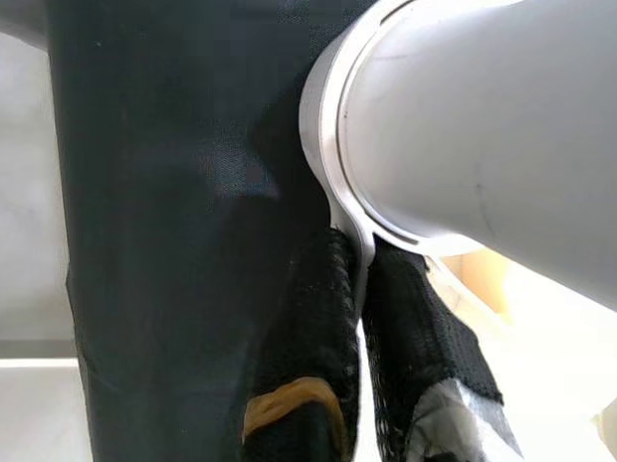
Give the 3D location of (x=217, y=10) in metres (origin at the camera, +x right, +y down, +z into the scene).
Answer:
(-0.031, -0.075, 0.137)

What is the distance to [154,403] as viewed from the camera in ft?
0.67

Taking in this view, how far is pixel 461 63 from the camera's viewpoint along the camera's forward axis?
6.2 cm

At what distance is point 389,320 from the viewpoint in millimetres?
69

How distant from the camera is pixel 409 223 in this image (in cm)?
8.0

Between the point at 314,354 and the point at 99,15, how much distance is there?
0.464 feet

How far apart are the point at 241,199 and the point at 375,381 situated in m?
0.11

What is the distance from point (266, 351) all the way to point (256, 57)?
112 millimetres

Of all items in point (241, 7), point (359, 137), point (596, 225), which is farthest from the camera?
point (241, 7)

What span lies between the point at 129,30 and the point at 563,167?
14.3 cm

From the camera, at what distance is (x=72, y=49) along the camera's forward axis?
139mm

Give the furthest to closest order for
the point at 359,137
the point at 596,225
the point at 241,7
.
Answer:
the point at 241,7 → the point at 359,137 → the point at 596,225

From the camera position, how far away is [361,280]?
8.2cm

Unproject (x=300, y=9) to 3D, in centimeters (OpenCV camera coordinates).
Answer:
(-0.3, -7.5, 13.7)

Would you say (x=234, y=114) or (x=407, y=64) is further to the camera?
(x=234, y=114)

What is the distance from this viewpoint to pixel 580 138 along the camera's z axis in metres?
0.06

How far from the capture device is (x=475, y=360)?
2.43 inches

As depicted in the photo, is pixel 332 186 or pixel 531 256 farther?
pixel 332 186

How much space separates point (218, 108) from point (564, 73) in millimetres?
117

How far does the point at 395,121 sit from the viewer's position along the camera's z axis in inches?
2.82

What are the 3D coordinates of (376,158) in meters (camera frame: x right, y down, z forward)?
(0.013, -0.014, 0.077)

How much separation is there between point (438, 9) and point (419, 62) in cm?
1.7

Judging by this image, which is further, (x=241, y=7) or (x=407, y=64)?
(x=241, y=7)
